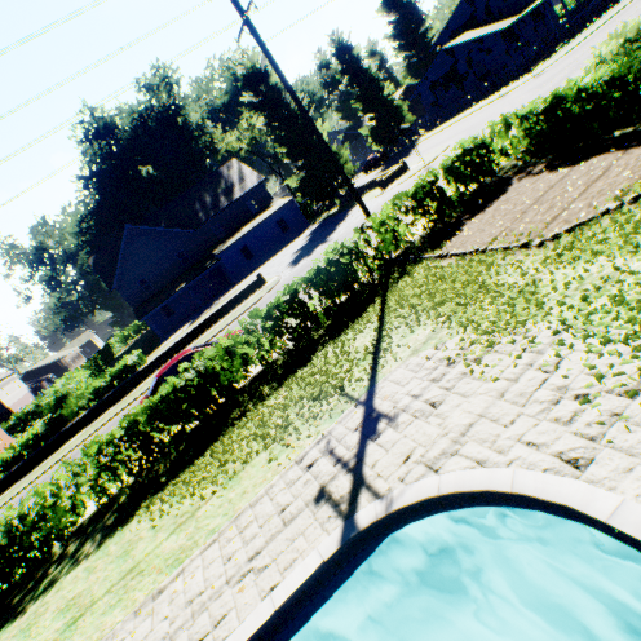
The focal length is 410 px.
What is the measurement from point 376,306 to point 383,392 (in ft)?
14.2

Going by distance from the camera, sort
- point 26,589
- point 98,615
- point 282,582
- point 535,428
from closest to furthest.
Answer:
point 535,428 → point 282,582 → point 98,615 → point 26,589

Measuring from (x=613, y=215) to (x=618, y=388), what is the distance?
4980 mm

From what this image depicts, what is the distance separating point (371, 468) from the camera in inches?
252

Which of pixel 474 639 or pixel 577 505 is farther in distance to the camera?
pixel 474 639

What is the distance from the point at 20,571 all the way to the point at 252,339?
9455 mm

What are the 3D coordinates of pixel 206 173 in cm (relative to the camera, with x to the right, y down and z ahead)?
(-1550, -1983, 5687)

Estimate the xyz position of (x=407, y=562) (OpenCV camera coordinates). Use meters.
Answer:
(1.25, 3.46, 5.78)

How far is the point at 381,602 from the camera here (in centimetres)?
582

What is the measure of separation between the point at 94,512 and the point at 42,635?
394 cm

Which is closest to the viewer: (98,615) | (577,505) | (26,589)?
(577,505)

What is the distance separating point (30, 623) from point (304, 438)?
7492 millimetres

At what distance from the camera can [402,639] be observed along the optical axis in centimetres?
601

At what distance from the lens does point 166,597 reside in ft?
22.3

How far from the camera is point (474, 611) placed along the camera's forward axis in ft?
20.1

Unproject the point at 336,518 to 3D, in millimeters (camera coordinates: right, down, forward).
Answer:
(239, 2904, 5944)

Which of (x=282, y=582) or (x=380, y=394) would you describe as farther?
(x=380, y=394)

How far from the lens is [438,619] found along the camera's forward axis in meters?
6.13

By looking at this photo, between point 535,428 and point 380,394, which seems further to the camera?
point 380,394

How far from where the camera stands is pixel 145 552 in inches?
334

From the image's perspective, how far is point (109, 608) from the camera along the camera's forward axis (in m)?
7.59

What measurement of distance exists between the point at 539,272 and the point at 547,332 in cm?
212

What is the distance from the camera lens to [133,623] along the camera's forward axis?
676 centimetres
